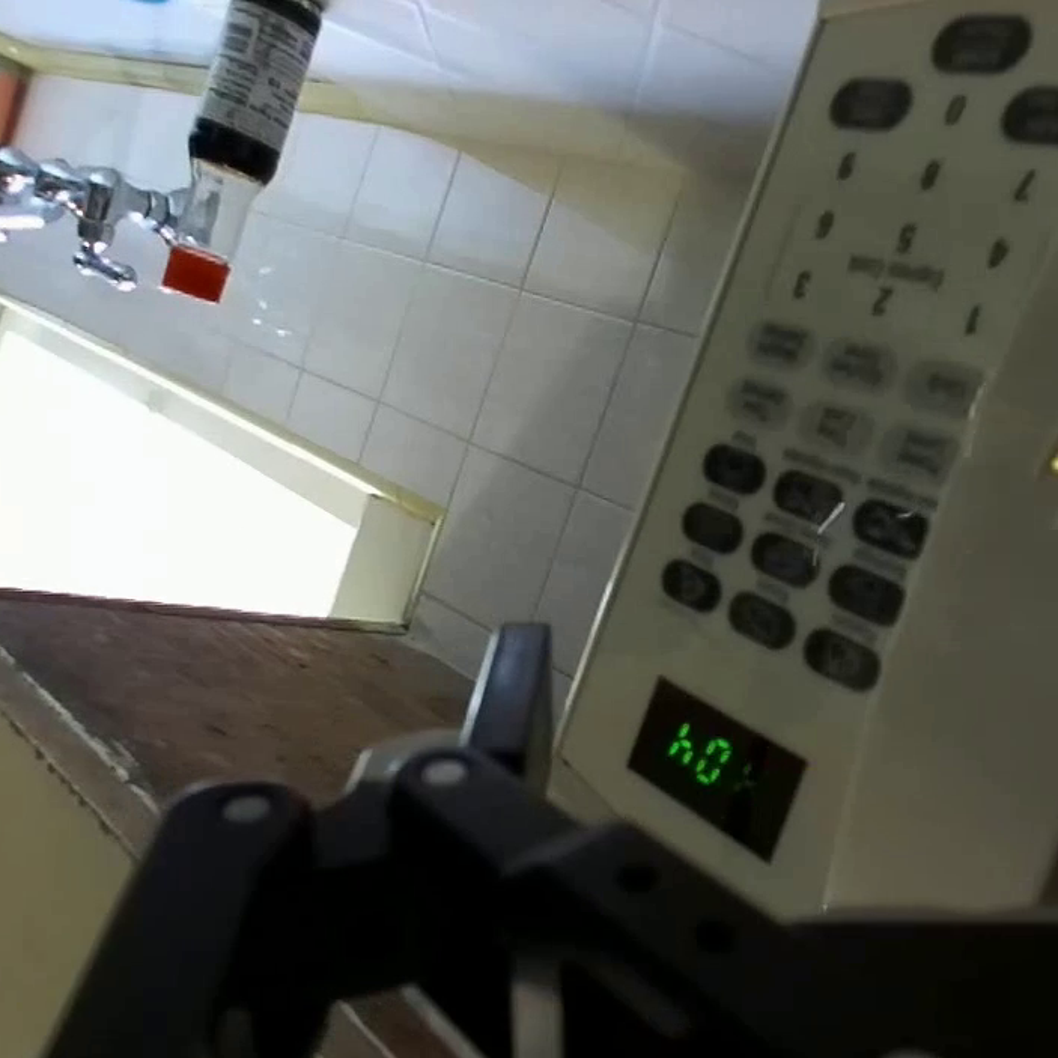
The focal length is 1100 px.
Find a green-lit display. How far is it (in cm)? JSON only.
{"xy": [708, 762], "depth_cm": 20.6}
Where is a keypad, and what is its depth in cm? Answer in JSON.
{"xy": [762, 619], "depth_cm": 20.2}
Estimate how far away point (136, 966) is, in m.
0.09
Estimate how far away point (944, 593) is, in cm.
15.2
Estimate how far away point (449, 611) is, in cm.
75.2
